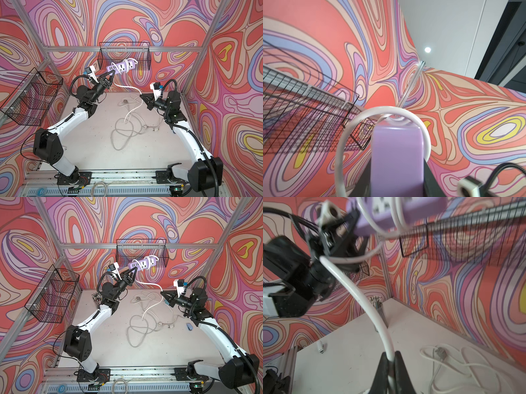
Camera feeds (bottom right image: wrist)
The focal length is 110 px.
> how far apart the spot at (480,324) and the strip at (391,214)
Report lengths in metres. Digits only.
0.547
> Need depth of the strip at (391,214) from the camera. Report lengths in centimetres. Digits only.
14.1
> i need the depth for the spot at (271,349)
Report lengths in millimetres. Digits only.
593
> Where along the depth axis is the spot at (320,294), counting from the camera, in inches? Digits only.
10.8
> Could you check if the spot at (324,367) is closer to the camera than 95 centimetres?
Yes
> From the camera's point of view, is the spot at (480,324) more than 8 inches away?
Yes
